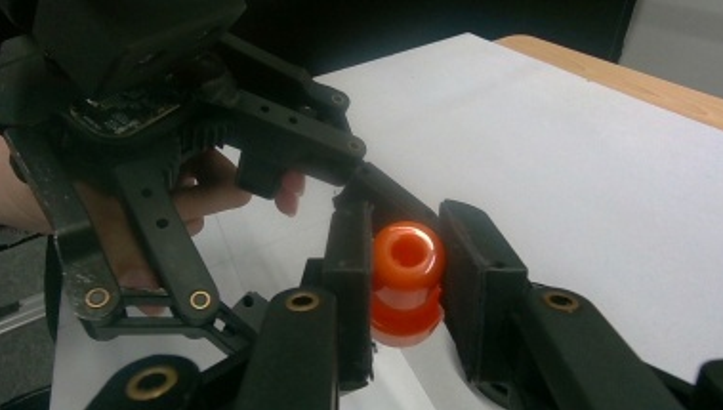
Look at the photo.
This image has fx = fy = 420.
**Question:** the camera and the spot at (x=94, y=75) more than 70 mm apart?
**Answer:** Yes

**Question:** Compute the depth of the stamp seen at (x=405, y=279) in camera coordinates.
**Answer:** 93 mm

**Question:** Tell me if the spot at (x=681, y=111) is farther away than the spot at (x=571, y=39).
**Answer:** No

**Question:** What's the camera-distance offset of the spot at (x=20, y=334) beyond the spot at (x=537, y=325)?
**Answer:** 1025 mm

